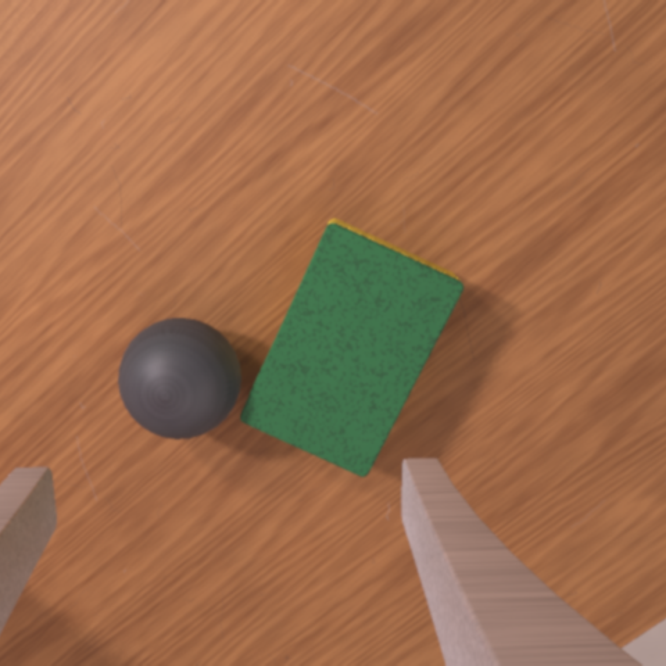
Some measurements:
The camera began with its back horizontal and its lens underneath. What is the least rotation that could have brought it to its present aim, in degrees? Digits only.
13
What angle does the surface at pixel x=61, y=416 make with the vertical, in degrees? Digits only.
90
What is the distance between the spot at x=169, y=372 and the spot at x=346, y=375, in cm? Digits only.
7.9
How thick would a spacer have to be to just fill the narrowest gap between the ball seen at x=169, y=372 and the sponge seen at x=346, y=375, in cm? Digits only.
0.4
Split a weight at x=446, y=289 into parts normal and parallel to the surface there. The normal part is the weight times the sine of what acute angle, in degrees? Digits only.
90
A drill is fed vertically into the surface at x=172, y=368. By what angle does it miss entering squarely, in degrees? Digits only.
25
